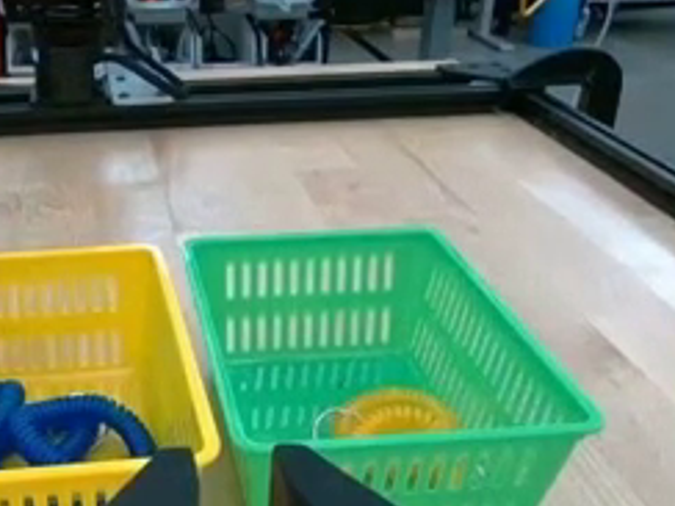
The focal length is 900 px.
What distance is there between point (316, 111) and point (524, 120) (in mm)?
161

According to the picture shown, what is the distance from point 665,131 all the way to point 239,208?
3149mm

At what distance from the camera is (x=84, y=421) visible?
0.31m

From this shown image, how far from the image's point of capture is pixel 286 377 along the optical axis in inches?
15.22

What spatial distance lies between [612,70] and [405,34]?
2.19 meters

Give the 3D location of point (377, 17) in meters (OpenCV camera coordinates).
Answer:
(0.090, -0.634, 2.582)

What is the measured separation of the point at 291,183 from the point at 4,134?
237 millimetres

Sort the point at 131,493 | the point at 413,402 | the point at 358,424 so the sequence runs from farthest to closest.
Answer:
the point at 413,402
the point at 358,424
the point at 131,493

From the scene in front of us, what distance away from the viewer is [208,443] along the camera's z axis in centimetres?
25.1

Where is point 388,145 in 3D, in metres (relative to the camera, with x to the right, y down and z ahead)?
(0.033, -0.077, 0.687)

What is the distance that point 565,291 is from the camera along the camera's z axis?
0.48m

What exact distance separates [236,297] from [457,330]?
0.299ft

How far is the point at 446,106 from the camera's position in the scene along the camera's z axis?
769 millimetres

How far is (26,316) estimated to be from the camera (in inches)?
14.07

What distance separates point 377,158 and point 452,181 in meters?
0.06

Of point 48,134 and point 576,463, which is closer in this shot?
point 576,463

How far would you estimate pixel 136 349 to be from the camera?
0.37m

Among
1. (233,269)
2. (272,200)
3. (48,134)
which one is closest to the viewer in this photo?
(233,269)

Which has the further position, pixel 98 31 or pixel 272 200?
pixel 98 31

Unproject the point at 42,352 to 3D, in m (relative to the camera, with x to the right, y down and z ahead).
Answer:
(-0.124, 0.042, 0.363)

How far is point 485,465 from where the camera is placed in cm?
27.5

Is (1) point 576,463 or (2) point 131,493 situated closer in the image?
(2) point 131,493

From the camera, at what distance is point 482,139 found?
71.0cm
